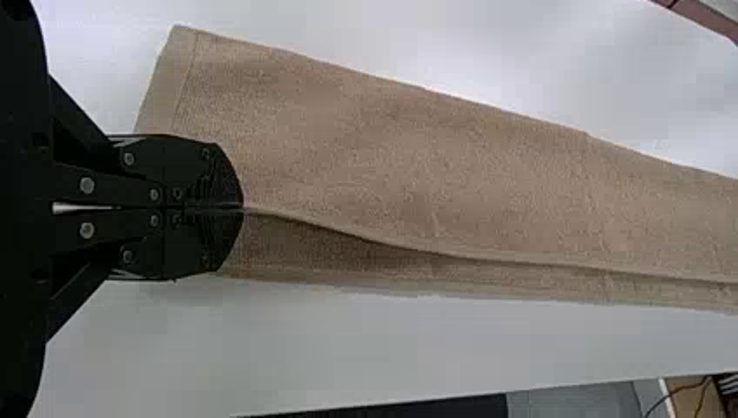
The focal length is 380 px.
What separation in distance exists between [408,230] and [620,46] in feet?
1.661

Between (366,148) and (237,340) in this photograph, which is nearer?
(237,340)

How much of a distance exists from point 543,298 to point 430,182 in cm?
13.8

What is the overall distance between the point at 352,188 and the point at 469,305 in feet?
0.409

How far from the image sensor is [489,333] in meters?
0.284

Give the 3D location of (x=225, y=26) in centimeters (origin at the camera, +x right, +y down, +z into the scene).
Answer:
(-11.1, -13.9, 28.8)

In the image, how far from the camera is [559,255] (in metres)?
0.335

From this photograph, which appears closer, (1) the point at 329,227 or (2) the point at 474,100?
(1) the point at 329,227

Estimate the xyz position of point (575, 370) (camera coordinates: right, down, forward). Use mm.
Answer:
(167, 132, 302)

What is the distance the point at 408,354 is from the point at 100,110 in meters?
0.249

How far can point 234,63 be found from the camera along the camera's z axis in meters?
0.275

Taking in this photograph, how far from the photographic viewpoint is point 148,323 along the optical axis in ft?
0.647

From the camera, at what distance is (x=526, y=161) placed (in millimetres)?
359

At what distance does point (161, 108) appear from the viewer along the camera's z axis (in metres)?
0.245

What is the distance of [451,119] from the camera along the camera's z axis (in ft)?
1.117

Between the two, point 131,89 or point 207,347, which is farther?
point 131,89

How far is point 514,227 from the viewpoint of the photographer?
1.072 ft
